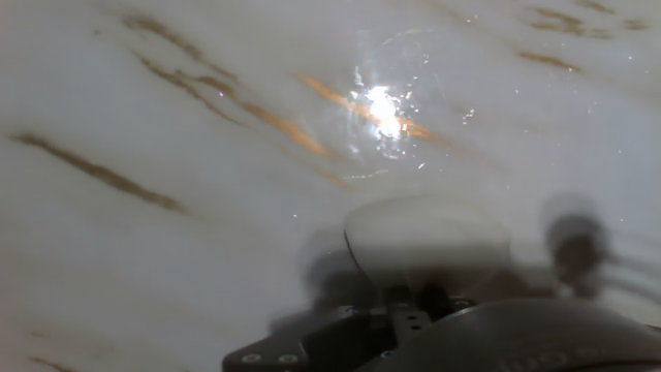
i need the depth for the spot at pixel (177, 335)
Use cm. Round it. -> Looks like 23 centimetres.
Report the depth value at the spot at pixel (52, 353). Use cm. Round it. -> Its depth is about 23 centimetres.
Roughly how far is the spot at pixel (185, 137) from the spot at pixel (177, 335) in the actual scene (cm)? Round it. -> Estimated: 9 centimetres.
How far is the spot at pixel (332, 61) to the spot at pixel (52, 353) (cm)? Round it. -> They're about 20 centimetres apart.
